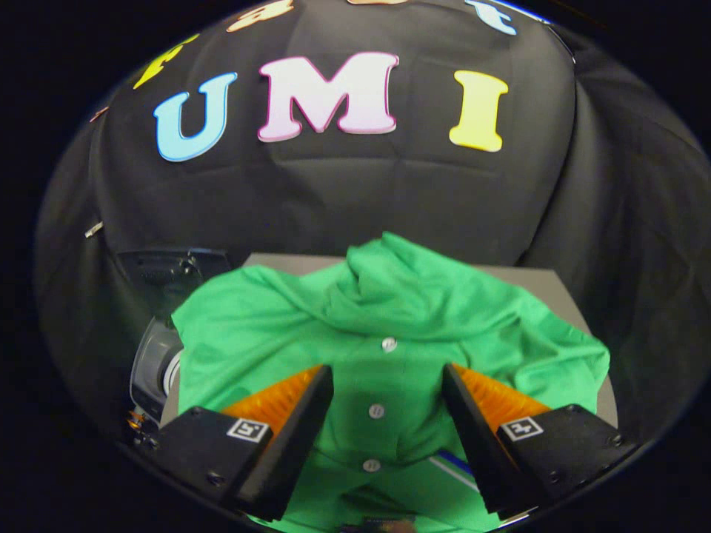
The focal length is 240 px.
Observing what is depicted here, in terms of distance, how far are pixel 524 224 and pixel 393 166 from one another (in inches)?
18.17

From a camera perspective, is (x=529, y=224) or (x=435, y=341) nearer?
(x=435, y=341)

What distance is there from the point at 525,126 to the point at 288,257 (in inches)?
28.13

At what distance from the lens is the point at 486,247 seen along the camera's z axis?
2.319 ft

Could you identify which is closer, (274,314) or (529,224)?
(274,314)

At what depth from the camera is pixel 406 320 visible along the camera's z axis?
165 millimetres

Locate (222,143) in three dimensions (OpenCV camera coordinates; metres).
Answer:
(-0.383, -0.390, 0.514)

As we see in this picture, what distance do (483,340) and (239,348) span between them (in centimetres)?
17.6

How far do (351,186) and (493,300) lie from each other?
54.4 centimetres

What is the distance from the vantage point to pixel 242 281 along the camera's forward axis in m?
0.21

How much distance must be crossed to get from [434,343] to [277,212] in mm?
631

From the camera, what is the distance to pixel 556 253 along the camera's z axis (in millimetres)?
568

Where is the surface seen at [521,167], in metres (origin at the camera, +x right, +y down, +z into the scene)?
(0.458, -0.337, 0.521)

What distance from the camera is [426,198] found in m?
0.63

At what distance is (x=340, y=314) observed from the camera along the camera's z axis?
17.5 cm

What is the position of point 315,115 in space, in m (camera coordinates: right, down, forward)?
(-0.116, -0.433, 0.489)

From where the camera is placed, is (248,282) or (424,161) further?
(424,161)

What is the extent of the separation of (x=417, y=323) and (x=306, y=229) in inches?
23.44

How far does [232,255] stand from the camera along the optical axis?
75.4cm

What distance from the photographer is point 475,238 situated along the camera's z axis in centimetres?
69.2

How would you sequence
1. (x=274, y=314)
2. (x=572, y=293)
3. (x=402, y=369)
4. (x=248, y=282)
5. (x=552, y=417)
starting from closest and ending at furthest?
(x=552, y=417) → (x=402, y=369) → (x=274, y=314) → (x=248, y=282) → (x=572, y=293)

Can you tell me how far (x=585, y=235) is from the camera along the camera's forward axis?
0.46 m

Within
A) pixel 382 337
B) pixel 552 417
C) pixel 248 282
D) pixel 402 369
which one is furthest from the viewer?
pixel 248 282
